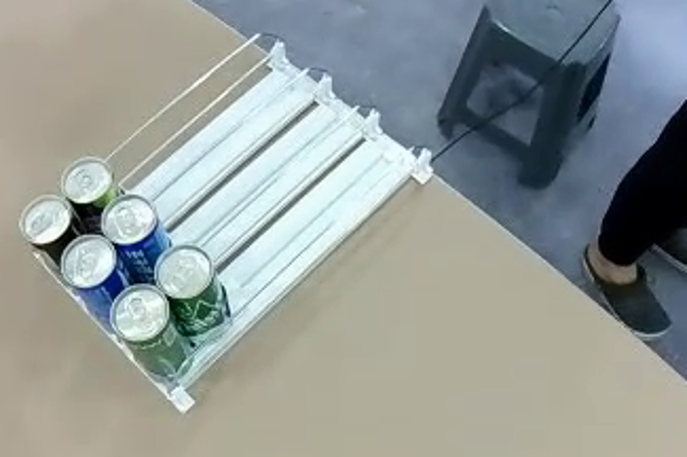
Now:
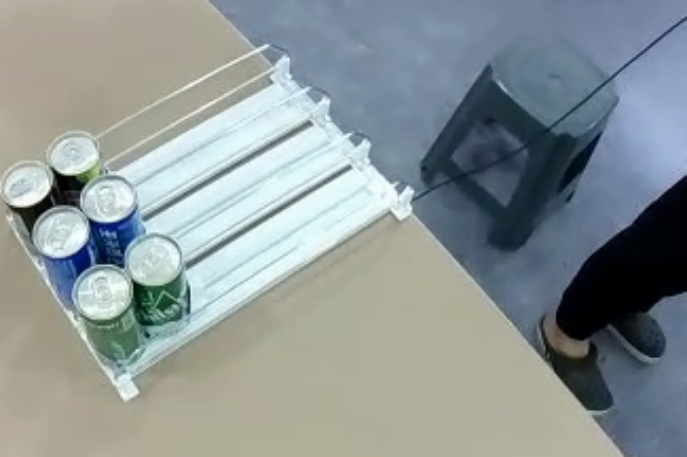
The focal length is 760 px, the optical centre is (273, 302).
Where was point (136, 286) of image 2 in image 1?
[171, 301]
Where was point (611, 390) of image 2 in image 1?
[666, 309]
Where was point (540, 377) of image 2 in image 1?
[588, 316]
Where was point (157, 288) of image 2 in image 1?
[192, 299]
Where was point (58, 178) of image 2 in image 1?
[76, 208]
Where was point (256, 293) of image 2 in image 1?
[293, 282]
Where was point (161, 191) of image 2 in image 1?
[180, 200]
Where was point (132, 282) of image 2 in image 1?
[166, 297]
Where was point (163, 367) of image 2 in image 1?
[214, 372]
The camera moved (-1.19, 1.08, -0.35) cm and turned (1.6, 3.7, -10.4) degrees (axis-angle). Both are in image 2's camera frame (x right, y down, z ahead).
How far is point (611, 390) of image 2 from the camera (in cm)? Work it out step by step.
Match in image 1: (666, 309)
Lens distortion: too large to triangulate
Estimated depth ≈ 175.6 cm
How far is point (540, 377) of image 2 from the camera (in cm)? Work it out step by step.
Match in image 1: (588, 316)
Lens distortion: too large to triangulate
Estimated depth ≈ 77.8 cm
